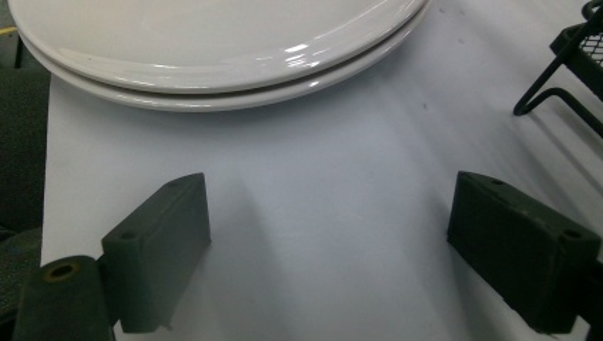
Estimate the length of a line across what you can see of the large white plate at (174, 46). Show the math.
Actual span ~ 12.5 cm
Edge pixels: (36, 46), (370, 46)
Apparent span = 370 - 36 = 334 px
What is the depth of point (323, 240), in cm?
10.3
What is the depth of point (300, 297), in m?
0.095
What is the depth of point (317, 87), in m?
0.109
